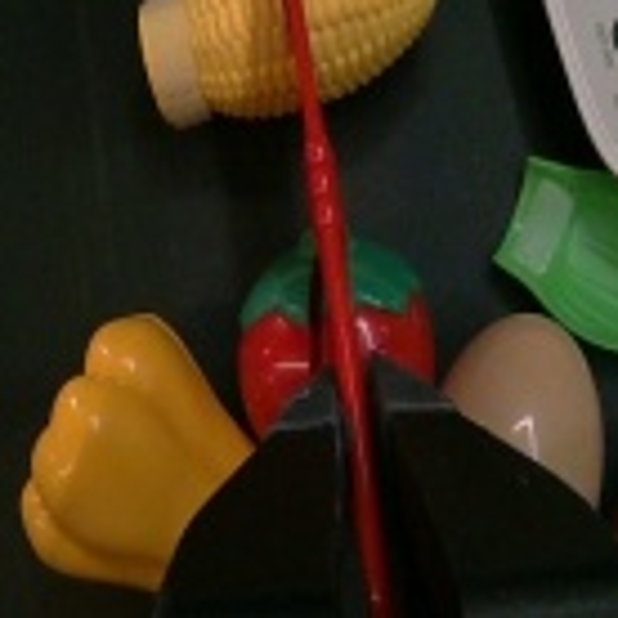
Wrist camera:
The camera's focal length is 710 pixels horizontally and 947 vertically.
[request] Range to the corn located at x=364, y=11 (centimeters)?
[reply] 18.3 cm
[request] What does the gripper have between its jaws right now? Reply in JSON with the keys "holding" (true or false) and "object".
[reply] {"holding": true, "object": "long thin red object"}
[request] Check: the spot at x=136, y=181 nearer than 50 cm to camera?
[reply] yes
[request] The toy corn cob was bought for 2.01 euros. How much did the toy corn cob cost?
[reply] The toy corn cob cost 2.01 euros.
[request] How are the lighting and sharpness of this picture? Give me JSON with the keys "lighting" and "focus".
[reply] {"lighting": "dim", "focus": "slightly soft"}
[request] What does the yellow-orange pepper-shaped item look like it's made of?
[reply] Shiny plastic
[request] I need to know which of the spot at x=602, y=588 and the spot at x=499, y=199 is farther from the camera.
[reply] the spot at x=499, y=199
